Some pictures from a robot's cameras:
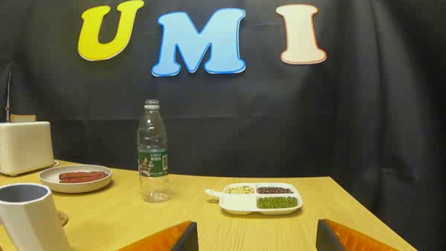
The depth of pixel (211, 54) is 82.9 cm.
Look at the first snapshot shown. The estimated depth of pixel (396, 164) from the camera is 60.1 cm.
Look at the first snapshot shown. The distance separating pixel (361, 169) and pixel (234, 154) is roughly 43.4 cm.
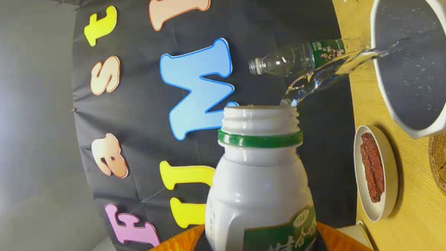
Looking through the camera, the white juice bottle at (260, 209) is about 9.3 cm away.
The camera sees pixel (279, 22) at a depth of 71.0 cm.
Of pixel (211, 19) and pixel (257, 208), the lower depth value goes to pixel (257, 208).
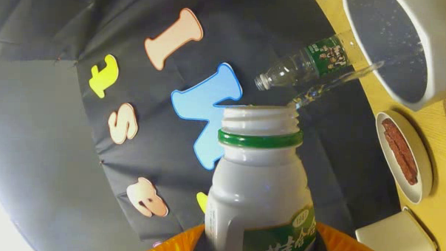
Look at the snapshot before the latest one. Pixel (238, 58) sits 78.4 cm from the camera.
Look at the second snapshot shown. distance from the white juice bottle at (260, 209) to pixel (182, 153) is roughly 85.9 cm
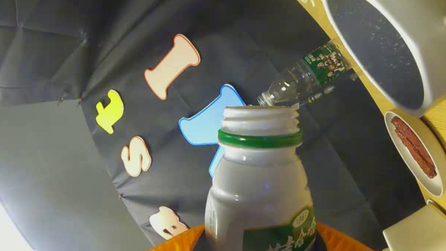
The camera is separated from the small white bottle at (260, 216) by 9.5 cm.
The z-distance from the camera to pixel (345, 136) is 67.6 cm.
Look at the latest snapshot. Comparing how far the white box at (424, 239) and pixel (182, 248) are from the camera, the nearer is pixel (182, 248).
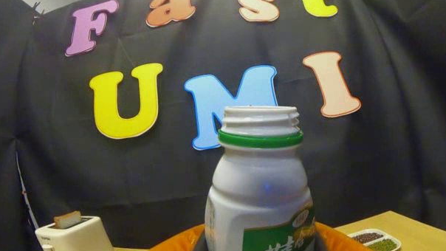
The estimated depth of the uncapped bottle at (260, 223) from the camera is 9.3 cm.
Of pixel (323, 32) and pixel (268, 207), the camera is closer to pixel (268, 207).
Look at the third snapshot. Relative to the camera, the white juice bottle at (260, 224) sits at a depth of 9.3 cm.
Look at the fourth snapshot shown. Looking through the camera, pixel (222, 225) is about 10.0 cm away.
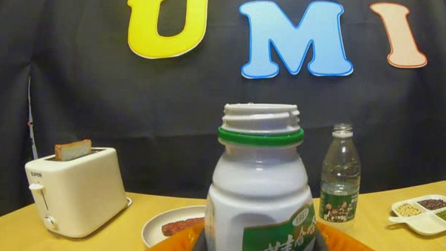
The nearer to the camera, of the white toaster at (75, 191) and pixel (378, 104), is the white toaster at (75, 191).
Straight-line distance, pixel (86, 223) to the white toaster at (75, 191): 7.3 cm.
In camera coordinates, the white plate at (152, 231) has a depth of 33.1 cm.
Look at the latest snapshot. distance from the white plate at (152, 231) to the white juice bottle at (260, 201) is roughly 30.8 cm
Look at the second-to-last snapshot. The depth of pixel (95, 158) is 83.8 cm.
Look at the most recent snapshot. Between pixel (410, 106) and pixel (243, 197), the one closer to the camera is pixel (243, 197).
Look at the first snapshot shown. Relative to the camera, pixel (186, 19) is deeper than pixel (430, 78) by 32.2 cm.
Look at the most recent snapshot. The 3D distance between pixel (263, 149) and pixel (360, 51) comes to 73.5 cm.
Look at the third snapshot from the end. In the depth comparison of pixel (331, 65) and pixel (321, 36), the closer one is pixel (331, 65).
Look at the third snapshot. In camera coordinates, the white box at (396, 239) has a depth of 35.5 cm.
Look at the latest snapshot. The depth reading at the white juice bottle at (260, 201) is 9.4 cm.
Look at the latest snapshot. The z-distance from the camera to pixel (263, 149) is 9.6 cm.
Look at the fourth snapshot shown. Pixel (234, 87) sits 83.4 cm from the camera.
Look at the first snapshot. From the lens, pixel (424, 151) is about 53.6 cm away.
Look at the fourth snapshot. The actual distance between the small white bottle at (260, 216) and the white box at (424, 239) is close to 49.0 cm.
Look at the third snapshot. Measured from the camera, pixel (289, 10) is 69.8 cm away.
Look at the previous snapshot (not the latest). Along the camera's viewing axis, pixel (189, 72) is 90.1 cm out.
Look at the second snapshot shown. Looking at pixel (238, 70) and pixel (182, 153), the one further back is pixel (182, 153).
